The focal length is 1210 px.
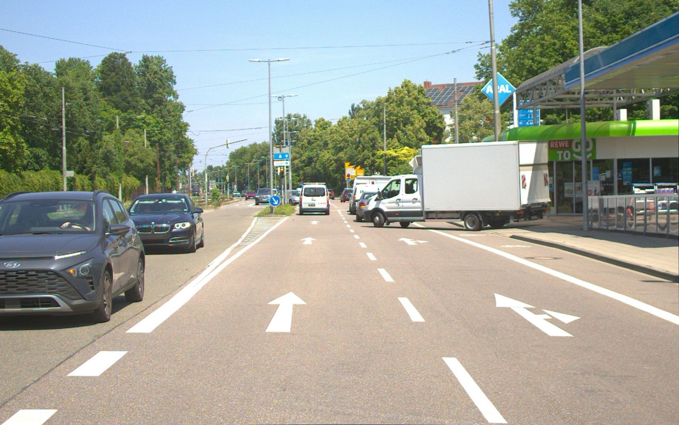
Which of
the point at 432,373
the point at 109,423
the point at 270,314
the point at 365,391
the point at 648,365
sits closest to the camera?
the point at 109,423

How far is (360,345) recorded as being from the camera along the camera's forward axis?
11.7 meters

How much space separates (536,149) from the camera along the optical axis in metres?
45.1

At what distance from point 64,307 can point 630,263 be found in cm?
1446

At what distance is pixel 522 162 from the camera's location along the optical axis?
45.1 metres

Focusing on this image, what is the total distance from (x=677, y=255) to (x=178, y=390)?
58.2 feet

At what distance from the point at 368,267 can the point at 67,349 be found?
11.8m

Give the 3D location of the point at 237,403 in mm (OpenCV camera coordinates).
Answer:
(-708, 1370, 8566)

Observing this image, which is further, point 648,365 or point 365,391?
point 648,365

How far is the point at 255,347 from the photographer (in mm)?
11424

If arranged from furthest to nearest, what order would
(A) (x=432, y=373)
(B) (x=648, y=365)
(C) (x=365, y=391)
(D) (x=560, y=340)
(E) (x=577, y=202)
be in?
(E) (x=577, y=202) → (D) (x=560, y=340) → (B) (x=648, y=365) → (A) (x=432, y=373) → (C) (x=365, y=391)

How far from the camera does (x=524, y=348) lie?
1166cm

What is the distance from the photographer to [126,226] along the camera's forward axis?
561 inches

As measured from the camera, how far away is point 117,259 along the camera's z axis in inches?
531

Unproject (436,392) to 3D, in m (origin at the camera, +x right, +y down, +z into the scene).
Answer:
(0.74, 1.36, 9.03)

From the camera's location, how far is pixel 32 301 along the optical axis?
1294 centimetres

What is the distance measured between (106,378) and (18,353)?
1.95m

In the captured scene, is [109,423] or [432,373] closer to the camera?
[109,423]

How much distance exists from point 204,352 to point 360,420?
11.3ft

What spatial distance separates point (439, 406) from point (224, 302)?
7758mm

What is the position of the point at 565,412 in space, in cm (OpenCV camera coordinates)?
(157, 139, 833)

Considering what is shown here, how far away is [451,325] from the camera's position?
44.6 ft

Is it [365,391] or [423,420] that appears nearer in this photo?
[423,420]
